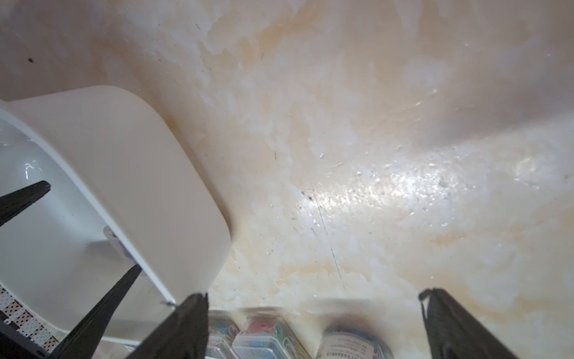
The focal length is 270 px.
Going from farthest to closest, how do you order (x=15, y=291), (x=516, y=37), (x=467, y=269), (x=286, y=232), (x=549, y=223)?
(x=15, y=291) → (x=286, y=232) → (x=467, y=269) → (x=549, y=223) → (x=516, y=37)

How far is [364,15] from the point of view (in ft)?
0.350

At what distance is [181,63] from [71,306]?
0.845ft

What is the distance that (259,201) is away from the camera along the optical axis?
186 millimetres

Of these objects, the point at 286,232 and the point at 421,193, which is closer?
the point at 421,193

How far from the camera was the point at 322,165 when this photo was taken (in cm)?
15.1

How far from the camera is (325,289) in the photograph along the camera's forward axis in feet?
0.669

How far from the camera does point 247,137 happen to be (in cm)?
16.3

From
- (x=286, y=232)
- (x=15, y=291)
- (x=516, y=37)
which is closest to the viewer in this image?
(x=516, y=37)

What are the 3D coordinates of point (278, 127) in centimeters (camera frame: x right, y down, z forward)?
(-0.4, -2.8, 15.1)

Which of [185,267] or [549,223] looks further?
[185,267]

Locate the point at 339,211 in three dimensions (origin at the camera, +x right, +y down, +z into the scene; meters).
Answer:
(0.033, 0.017, 0.162)

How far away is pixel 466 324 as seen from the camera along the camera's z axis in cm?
7.4

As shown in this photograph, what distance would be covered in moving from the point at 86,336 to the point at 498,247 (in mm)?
259

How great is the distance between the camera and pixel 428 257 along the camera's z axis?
15.2cm

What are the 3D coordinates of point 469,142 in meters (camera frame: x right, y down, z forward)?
(0.083, -0.016, 0.113)

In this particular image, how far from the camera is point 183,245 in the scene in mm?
166

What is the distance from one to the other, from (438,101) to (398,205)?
2.20 inches

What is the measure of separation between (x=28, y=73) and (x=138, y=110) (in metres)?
0.129

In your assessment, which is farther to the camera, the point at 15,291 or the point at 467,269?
the point at 15,291

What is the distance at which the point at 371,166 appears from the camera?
0.138 meters

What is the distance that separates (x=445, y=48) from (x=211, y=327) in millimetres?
310

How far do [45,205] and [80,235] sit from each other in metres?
0.042
